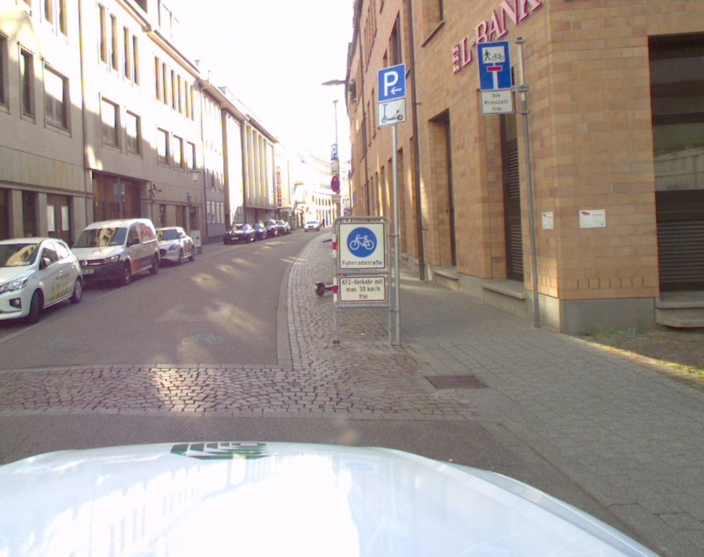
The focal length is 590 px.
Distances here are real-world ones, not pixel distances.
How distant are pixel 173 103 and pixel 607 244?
31.1 m

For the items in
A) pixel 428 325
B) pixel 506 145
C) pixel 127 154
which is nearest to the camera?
pixel 428 325

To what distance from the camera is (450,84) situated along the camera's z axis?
1166cm

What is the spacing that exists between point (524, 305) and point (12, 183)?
13560 millimetres

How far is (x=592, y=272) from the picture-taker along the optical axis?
8153 mm

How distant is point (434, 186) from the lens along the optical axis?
13.5 meters

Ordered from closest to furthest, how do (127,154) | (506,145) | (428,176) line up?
(506,145) < (428,176) < (127,154)

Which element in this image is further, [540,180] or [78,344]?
[540,180]

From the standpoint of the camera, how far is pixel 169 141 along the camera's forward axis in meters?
32.9

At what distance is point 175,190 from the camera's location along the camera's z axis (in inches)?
1328

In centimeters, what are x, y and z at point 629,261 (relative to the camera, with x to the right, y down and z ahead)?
(323, -25, 821)

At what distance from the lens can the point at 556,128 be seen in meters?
7.91

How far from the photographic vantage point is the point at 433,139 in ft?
43.9

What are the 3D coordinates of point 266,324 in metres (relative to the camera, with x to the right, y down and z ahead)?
(-1.33, 0.68, 8.81)

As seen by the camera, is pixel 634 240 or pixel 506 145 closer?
pixel 634 240

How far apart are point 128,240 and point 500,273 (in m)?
9.73

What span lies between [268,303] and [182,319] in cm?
219

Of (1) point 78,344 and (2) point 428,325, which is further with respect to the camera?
(2) point 428,325

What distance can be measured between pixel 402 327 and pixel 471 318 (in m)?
1.04

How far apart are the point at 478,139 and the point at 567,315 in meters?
3.62

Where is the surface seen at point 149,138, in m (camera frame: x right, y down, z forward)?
(-10.64, -7.22, 28.76)

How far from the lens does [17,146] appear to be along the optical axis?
49.8 ft

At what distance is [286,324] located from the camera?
895 centimetres
